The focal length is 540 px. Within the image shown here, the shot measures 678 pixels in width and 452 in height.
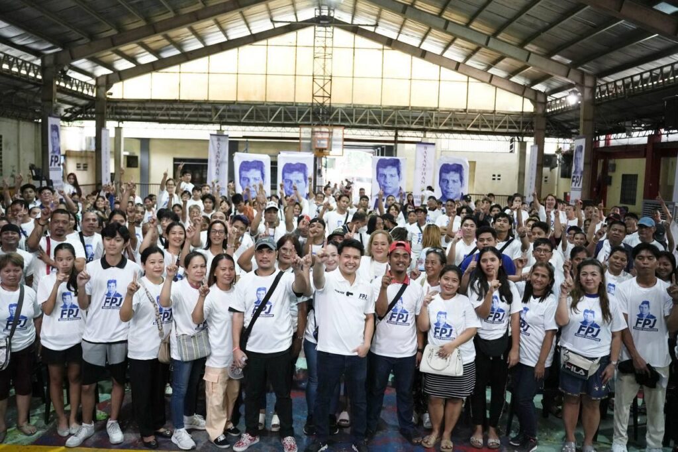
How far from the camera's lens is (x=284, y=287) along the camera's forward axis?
14.2 ft

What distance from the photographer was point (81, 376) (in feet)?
14.8

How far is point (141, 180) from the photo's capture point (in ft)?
83.5

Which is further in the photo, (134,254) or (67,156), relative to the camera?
(67,156)

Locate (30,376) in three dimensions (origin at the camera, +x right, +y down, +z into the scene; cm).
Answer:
(-264, 128, 459)

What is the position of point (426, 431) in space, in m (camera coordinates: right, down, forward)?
(0.79, 1.86, 4.86)

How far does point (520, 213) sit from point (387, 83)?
15.9 m

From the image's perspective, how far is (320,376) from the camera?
4305 millimetres

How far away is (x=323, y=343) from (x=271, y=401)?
1486 mm

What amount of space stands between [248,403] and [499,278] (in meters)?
2.32

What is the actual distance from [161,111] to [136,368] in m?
19.4

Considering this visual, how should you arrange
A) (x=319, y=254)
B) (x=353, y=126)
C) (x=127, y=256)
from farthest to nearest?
(x=353, y=126), (x=127, y=256), (x=319, y=254)

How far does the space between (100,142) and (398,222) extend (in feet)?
49.7

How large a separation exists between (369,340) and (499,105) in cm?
2054

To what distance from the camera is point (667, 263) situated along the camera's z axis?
4957 millimetres

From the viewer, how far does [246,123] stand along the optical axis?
2198 centimetres

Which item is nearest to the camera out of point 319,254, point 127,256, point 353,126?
point 319,254

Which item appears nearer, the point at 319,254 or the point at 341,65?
the point at 319,254

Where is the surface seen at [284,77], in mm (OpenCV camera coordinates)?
(-2303, -6266, 22672)

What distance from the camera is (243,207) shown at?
27.7ft

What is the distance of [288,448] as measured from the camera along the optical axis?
4352 millimetres

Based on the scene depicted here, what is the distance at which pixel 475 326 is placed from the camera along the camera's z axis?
14.3 ft
